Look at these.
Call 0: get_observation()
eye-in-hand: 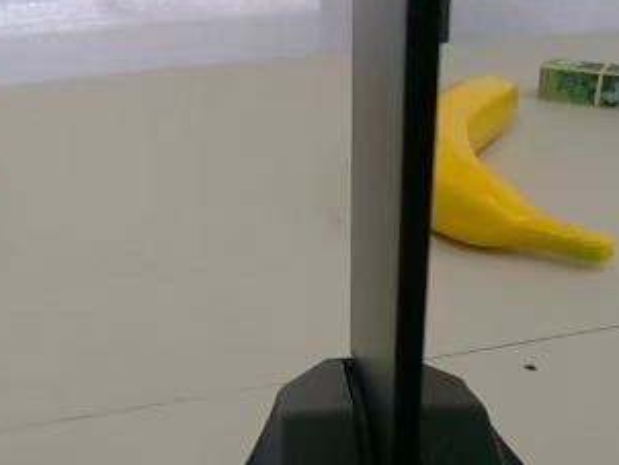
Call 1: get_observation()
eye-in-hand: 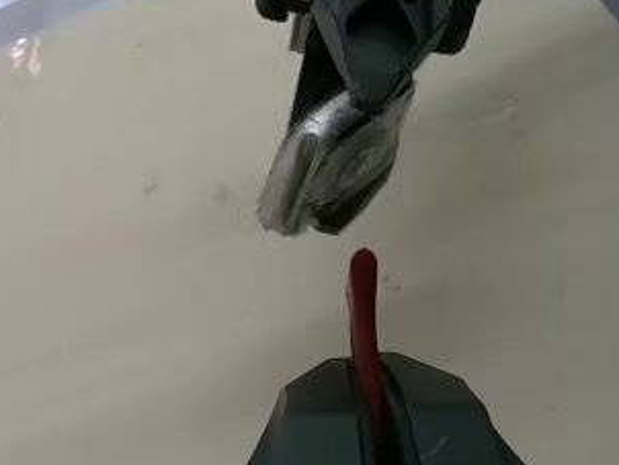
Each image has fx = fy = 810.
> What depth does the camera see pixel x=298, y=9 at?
23 centimetres
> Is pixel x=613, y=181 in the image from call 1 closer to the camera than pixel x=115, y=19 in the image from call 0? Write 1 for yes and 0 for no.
1
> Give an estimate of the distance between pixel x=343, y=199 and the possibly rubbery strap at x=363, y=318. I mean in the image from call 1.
8 centimetres
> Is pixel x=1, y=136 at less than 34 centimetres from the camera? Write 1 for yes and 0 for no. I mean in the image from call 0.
0
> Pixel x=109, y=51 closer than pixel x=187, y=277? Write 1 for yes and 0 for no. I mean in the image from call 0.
0
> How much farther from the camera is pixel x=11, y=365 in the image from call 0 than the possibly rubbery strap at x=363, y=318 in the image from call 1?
17 centimetres
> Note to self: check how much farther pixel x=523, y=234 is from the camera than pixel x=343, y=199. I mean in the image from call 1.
13 centimetres
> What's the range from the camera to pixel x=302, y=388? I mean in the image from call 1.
8 centimetres
